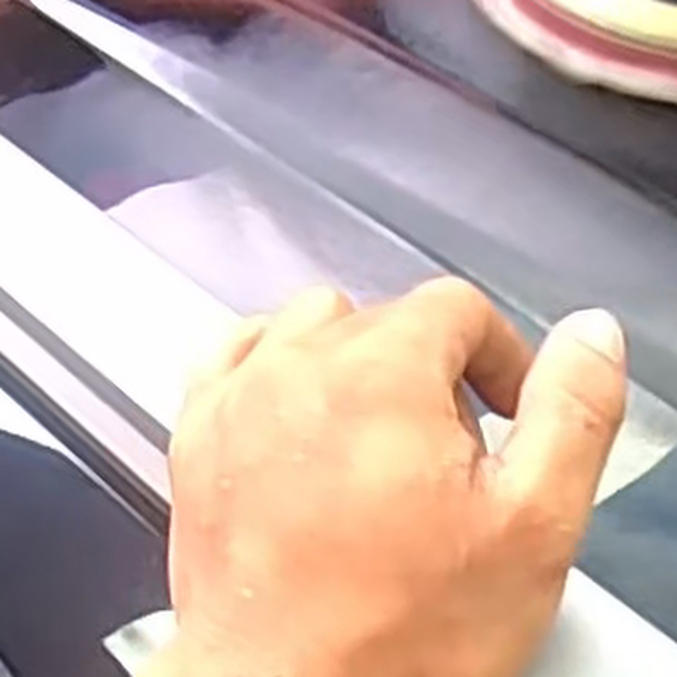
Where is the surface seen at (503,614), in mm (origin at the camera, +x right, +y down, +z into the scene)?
(35, 60, 281)

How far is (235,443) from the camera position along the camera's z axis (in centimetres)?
31.0

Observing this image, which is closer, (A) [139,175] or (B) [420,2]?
(A) [139,175]

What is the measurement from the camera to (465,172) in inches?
18.05

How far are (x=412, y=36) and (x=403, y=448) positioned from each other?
0.284m

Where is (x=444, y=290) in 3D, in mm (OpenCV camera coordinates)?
(26, -12, 317)

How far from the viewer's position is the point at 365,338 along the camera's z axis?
30.0 cm

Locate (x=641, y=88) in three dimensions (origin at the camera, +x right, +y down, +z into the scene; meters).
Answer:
(0.115, -0.096, 0.503)

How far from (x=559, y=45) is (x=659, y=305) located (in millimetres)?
141

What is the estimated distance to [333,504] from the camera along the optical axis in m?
0.287

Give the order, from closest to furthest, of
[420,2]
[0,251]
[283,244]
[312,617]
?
[312,617], [0,251], [283,244], [420,2]

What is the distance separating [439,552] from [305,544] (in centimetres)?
3.0

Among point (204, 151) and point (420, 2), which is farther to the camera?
point (420, 2)

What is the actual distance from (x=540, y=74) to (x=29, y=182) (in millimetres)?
208

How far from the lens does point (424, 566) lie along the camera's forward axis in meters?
0.279

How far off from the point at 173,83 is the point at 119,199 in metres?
0.075

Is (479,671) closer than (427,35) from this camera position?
Yes

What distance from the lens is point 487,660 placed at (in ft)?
0.928

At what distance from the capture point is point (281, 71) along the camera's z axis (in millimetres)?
495

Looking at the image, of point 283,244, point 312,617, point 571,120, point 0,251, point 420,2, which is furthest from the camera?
point 420,2

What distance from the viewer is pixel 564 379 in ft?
0.960

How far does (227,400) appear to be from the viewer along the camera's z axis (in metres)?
0.317

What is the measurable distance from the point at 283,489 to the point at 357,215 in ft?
0.568
